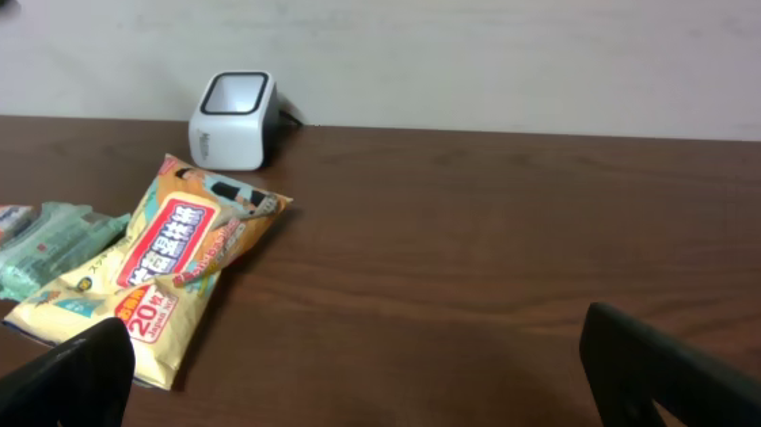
With the gripper as reference, the snack bag at (205, 214) sits to the left.
In the left-right direction, the teal packet at (67, 236) is displaced from the claw by 23.6cm to the left.
The forward distance from the fingertips along the gripper's axis to the teal packet at (67, 236) is 24.3cm.
The forward distance from the fingertips along the gripper's axis to the snack bag at (205, 214) is 23.5cm.
